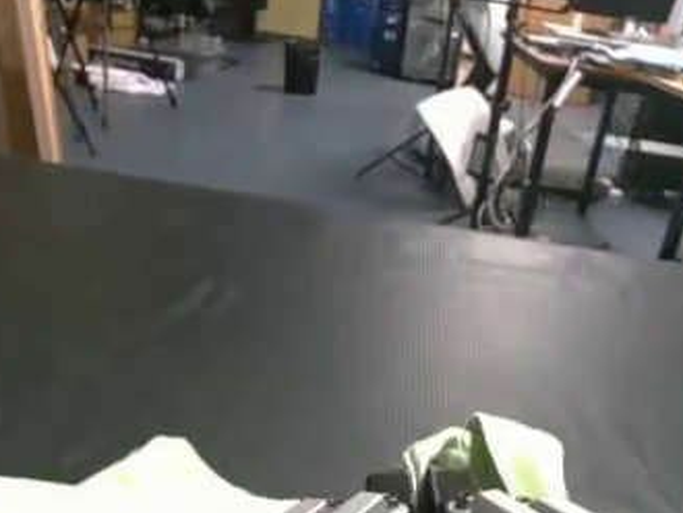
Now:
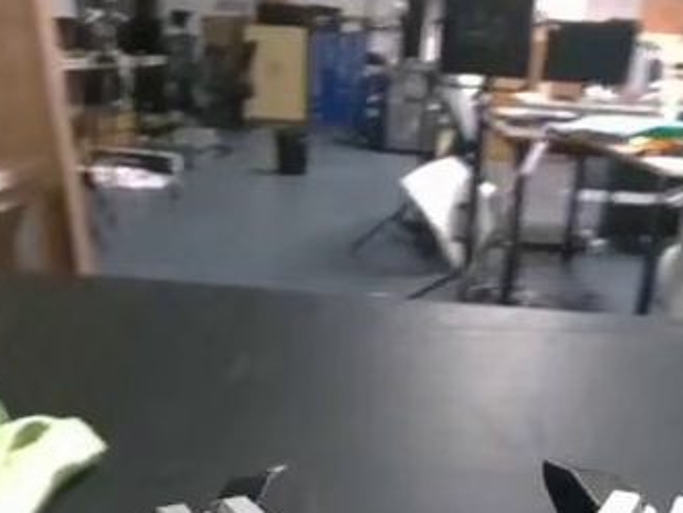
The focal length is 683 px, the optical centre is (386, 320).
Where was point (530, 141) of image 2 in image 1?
[565, 70]
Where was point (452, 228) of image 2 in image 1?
[467, 161]
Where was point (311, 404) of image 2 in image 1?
[287, 359]
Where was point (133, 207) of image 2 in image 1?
[128, 113]
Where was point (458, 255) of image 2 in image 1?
[471, 191]
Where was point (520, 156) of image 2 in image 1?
[550, 87]
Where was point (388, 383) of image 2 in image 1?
[400, 336]
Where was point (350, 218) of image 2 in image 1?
[358, 144]
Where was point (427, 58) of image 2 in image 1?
out of view
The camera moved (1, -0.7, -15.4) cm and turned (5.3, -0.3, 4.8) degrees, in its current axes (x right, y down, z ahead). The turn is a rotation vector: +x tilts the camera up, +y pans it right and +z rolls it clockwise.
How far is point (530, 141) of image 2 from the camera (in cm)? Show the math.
Same point in image 1: (565, 70)
Lens distortion: small
Without the rotation = (565, 70) rotated by (-5.3, 0.3, -4.8) degrees = (545, 125)
Disparity in y = 125 - 141 = -16 px
Pixels from centre = 125 - 320 = -195 px
Depth = (focal length * move down - pixels from centre * move ahead) / disparity = (683 * (-0.7) - (-195) * (-15.4)) / (-16) = (-478.1 - 3003) / (-16) = -3481.1 / (-16) = 217.6 cm
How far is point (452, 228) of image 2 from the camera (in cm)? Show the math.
Same point in image 1: (467, 161)
Lens distortion: small
Without the rotation = (467, 161) rotated by (-5.3, 0.3, -4.8) degrees = (458, 220)
Disparity in y = 220 - 228 = -8 px, too small to triangulate
Estimated depth: about 335.2 cm
